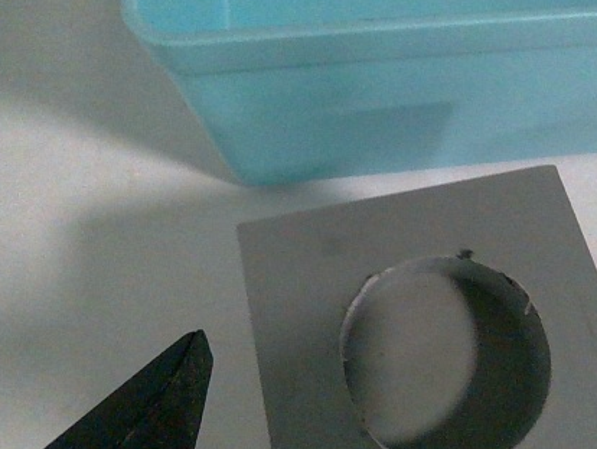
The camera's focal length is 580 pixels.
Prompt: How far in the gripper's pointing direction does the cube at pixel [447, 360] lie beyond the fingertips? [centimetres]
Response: 3.1

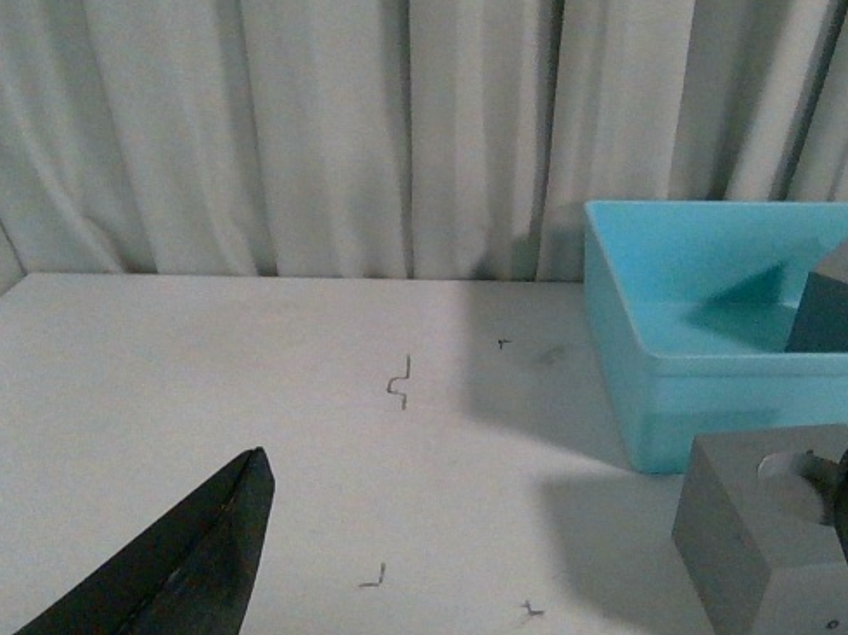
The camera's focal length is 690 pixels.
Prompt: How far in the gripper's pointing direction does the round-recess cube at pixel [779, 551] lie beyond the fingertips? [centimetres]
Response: 13.4

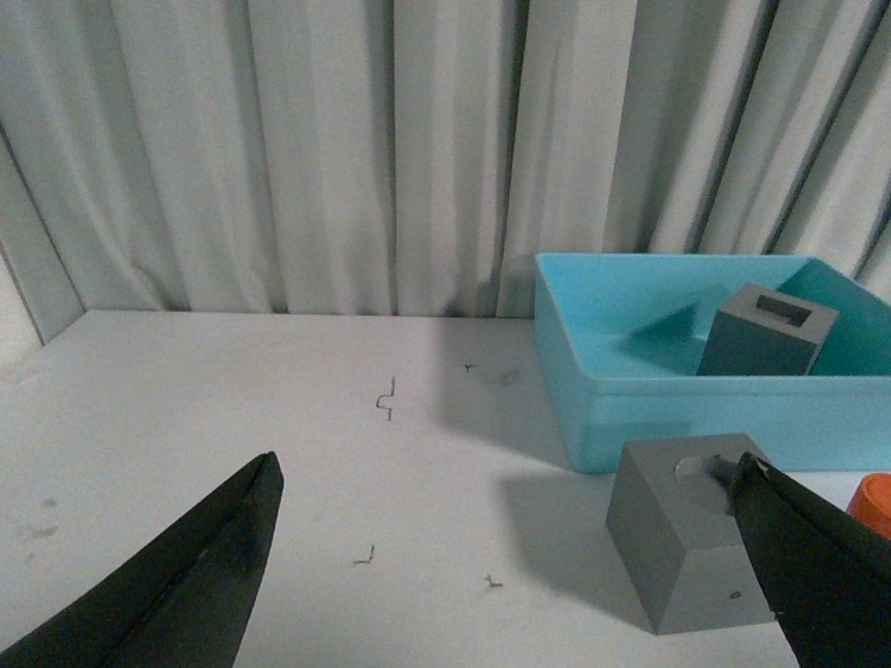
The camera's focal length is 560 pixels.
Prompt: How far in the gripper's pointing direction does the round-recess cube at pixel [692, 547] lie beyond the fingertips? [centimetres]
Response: 12.5

